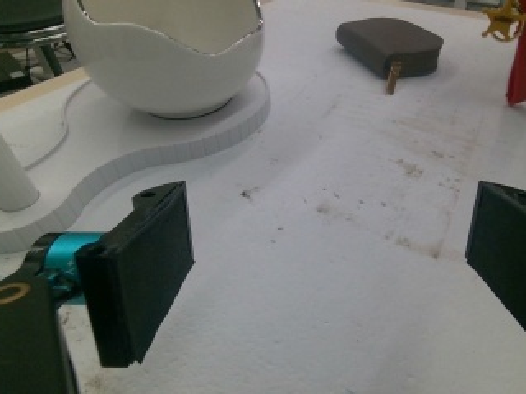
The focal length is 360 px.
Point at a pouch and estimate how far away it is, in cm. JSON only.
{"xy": [388, 41], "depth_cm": 36.4}
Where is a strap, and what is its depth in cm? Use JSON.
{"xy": [523, 50], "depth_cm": 29.2}
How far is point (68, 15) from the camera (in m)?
0.220
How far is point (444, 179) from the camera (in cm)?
24.6
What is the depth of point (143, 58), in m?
0.215
